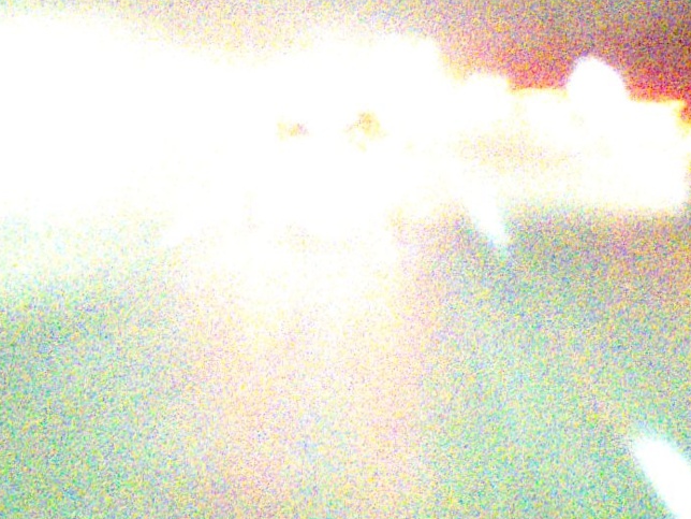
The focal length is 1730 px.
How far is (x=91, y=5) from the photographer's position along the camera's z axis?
43599 millimetres

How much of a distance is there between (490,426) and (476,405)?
22.0 inches

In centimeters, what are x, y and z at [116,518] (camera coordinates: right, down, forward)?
(-86, 92, 665)

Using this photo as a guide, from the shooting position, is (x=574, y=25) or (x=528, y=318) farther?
(x=574, y=25)

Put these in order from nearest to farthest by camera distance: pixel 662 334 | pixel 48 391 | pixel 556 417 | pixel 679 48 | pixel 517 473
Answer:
1. pixel 517 473
2. pixel 556 417
3. pixel 48 391
4. pixel 662 334
5. pixel 679 48

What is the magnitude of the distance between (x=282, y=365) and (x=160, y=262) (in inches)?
253

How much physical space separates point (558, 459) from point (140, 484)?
1826mm

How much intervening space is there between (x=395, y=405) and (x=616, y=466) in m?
1.78

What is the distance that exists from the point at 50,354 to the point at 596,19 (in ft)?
113

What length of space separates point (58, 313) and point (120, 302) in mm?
812

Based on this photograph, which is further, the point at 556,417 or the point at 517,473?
the point at 556,417

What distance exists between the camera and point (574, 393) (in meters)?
9.24

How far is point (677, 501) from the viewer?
271 inches

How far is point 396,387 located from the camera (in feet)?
30.9

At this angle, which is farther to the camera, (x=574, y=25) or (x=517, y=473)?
(x=574, y=25)

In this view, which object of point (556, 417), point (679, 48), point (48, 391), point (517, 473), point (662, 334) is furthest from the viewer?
point (679, 48)

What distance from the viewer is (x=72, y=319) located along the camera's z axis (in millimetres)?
12093

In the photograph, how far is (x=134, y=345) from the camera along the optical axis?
10848 millimetres

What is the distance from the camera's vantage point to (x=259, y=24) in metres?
43.7

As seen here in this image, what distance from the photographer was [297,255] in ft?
53.4

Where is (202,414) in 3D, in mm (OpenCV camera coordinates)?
(-711, 725, 8762)

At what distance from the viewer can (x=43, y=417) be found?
8.54 metres

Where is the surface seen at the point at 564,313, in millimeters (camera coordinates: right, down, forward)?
(1611, 373, 12750)
